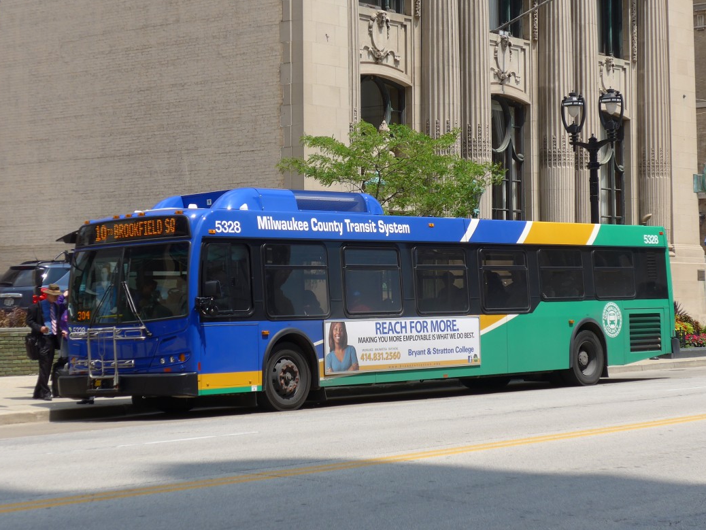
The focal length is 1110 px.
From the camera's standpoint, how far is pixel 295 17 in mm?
27751

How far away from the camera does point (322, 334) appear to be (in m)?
16.8

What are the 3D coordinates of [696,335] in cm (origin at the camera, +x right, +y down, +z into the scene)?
(974, 199, 3170)

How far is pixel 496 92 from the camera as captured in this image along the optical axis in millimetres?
34462

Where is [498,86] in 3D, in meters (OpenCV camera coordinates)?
(4.51, -5.56, 34.49)

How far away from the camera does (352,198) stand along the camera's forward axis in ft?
59.6

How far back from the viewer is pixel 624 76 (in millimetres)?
40207

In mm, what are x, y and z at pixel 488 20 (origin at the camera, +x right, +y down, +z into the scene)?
(4081, -7345, 33363)

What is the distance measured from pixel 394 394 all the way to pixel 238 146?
10.7m

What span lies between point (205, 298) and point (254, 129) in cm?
1386

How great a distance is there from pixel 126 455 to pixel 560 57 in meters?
27.9

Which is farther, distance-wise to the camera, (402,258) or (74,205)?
(74,205)

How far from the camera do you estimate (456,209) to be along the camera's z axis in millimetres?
24286

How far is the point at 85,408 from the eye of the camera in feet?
53.6

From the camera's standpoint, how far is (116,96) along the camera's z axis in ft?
102

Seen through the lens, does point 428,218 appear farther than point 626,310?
No

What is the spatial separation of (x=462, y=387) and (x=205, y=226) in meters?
8.41

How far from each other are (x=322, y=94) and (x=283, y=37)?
1753mm

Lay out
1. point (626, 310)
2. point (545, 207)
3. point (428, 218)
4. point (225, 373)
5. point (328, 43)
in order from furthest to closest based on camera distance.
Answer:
point (545, 207), point (328, 43), point (626, 310), point (428, 218), point (225, 373)

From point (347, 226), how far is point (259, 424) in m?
4.24

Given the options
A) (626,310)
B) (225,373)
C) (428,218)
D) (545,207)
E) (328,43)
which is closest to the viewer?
(225,373)

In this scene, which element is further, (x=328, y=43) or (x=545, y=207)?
(x=545, y=207)

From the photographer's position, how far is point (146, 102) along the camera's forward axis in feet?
99.6
